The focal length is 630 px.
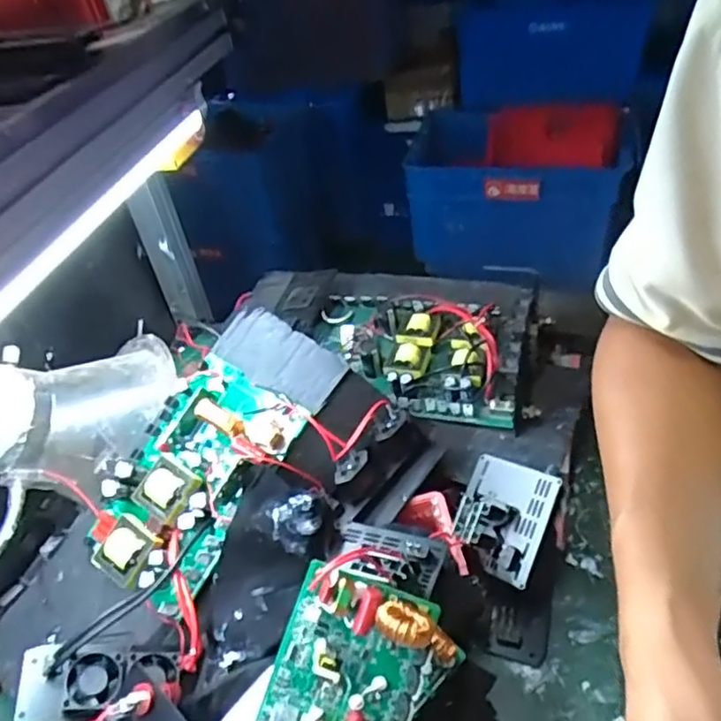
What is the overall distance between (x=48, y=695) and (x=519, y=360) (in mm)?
508

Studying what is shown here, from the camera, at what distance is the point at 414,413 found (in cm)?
68.9

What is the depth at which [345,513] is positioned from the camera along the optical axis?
58.0 centimetres

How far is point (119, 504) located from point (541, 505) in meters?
0.38

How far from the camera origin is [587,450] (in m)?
0.68

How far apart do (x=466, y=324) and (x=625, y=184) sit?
1.07 meters

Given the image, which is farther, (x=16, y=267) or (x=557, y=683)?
(x=557, y=683)

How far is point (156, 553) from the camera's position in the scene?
53.6 centimetres

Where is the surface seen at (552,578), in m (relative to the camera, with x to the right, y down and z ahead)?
(0.181, 0.205, 0.594)

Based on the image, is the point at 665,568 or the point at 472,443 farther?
the point at 472,443

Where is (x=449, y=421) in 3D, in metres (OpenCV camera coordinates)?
(0.096, 0.067, 0.684)

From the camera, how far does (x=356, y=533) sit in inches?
21.70

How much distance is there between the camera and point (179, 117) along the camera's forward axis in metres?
0.55

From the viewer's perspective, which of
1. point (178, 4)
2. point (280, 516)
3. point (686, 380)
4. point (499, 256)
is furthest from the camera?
point (499, 256)

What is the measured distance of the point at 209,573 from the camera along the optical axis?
54.5 cm

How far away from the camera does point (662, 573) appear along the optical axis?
0.29m

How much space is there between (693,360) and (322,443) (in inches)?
12.48

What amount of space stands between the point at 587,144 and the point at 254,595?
5.196 feet

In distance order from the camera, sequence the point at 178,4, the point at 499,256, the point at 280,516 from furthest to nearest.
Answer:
the point at 499,256
the point at 178,4
the point at 280,516

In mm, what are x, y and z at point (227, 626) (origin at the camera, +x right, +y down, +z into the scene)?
(-110, 220, 522)

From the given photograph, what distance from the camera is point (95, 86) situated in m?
0.46

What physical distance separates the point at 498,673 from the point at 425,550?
0.13 m

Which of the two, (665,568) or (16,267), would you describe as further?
(16,267)
